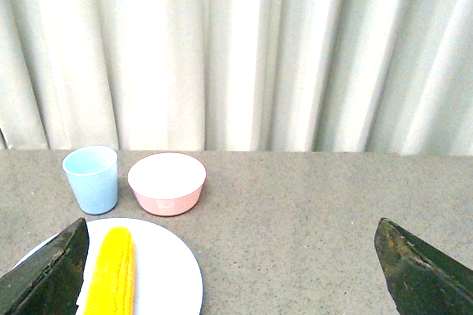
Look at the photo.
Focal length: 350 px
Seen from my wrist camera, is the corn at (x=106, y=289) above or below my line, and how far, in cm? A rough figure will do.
23 down
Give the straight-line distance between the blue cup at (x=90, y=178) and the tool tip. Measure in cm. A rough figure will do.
41
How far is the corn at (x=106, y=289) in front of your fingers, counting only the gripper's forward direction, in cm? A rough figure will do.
16
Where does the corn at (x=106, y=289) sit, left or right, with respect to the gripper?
left
